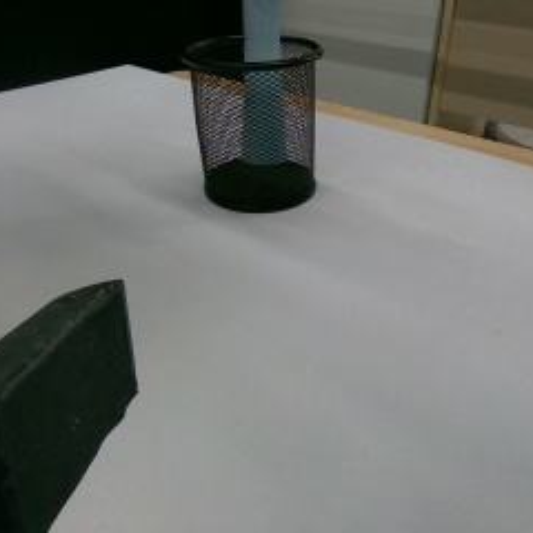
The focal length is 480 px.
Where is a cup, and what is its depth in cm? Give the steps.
Pixel: (254, 123)
Opposite edges: (252, 63), (252, 212)
Size in pixels = 212 - 63 = 149 px
Actual size ≈ 9.6 cm
Depth = focal length * actual size / size in pixels = 480 * 9.6 / 149 = 30.9 cm
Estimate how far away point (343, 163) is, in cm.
40.5
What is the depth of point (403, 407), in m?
0.199
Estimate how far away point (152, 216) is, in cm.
32.6
